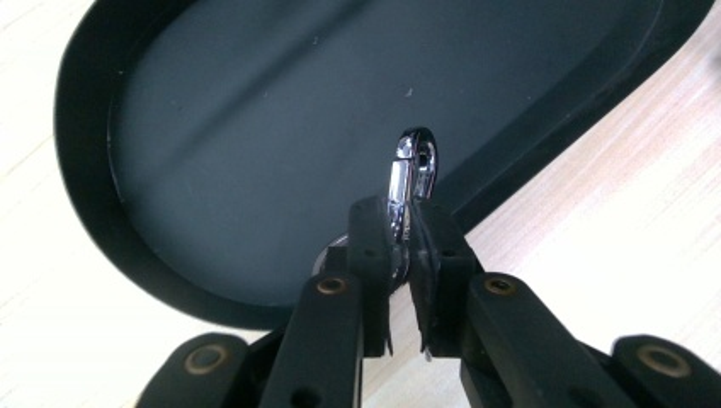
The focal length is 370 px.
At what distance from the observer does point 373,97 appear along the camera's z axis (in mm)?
167

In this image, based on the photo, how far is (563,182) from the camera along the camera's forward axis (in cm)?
17.8

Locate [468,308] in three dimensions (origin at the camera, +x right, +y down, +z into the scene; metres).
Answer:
(0.022, 0.021, 0.075)

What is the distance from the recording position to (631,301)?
0.182 meters

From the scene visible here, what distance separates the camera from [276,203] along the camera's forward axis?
6.48 inches

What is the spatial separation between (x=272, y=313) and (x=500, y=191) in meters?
0.118

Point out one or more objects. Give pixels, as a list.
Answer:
- shiny metal clasp (412, 174)

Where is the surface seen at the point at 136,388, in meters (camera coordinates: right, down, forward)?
(-0.098, 0.080, 0.160)

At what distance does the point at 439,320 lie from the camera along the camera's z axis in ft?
0.266

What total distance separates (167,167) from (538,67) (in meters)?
0.176

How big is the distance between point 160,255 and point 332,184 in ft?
0.266

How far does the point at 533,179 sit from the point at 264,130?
12.8cm

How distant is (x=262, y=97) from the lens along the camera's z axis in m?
0.163

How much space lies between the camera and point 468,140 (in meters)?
0.172

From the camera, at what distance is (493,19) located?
6.77 inches

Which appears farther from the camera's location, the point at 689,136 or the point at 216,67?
the point at 689,136

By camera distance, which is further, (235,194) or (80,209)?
(235,194)

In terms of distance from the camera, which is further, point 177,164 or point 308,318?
point 177,164
